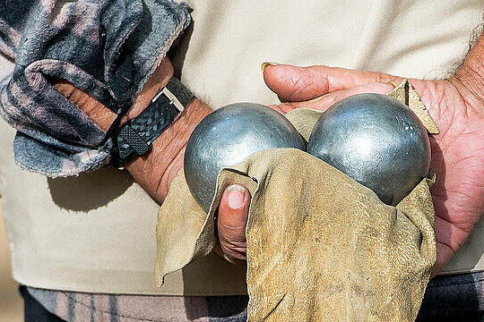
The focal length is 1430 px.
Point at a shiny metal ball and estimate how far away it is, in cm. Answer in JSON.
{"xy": [374, 144], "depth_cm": 84.5}
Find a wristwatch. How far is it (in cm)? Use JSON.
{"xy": [151, 122], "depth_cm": 92.7}
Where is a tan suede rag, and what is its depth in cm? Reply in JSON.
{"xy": [316, 317], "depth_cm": 85.9}
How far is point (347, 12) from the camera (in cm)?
95.5
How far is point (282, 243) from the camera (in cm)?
84.2
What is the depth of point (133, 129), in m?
0.927
